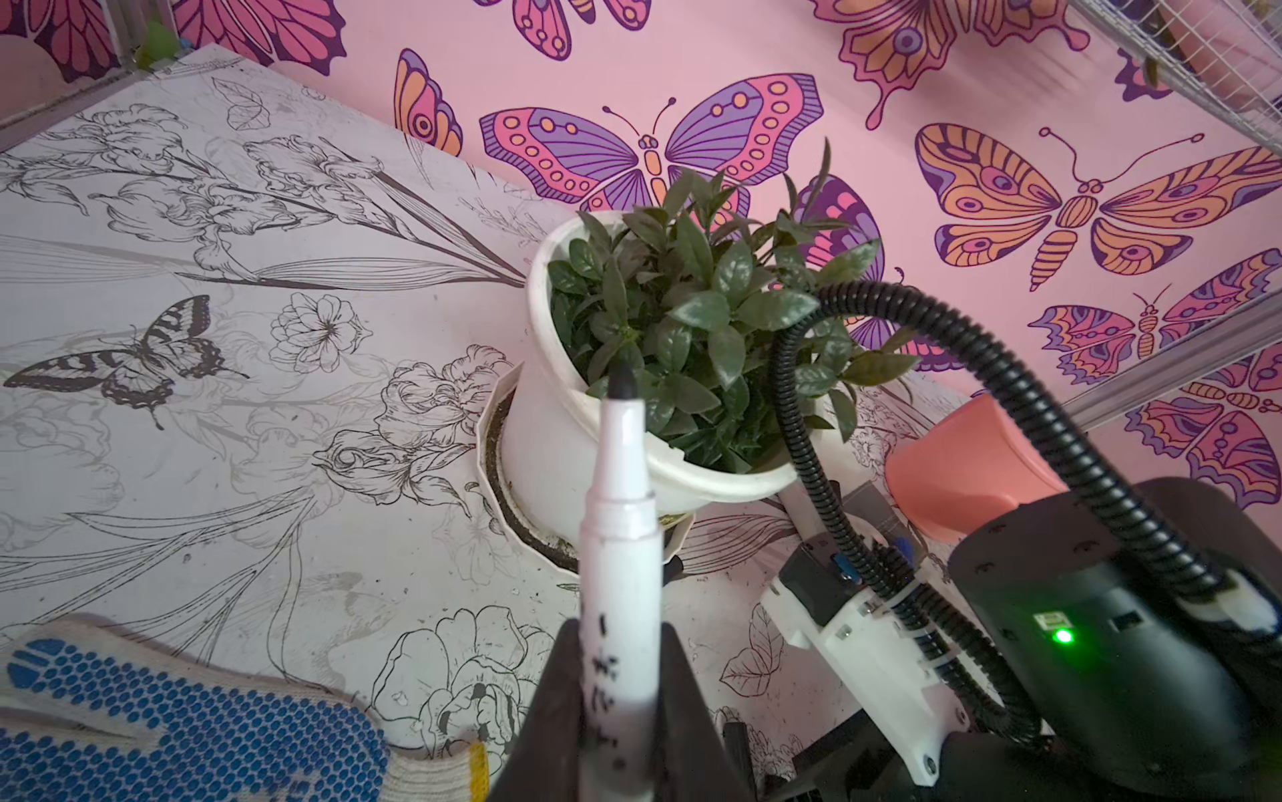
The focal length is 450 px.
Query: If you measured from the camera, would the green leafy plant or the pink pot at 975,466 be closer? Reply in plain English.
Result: Pretty sure it's the green leafy plant.
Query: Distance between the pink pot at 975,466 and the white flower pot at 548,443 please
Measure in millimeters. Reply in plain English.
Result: It comes to 398 millimetres.
